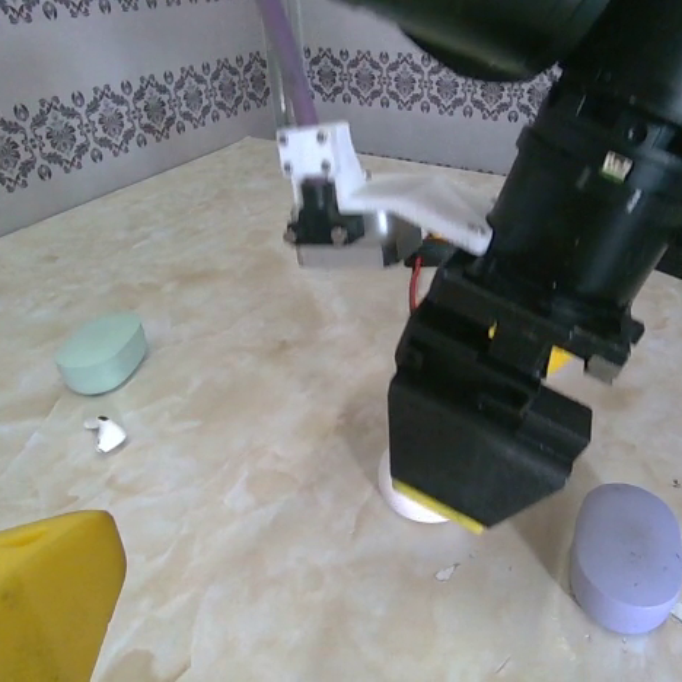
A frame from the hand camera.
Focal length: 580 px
What's the minimum gripper opening that fits around the mint case in centimetres? No need to be exact. 5
Could you estimate how far the whitish earbud is from the camera in centimetres? No need to be exact. 30
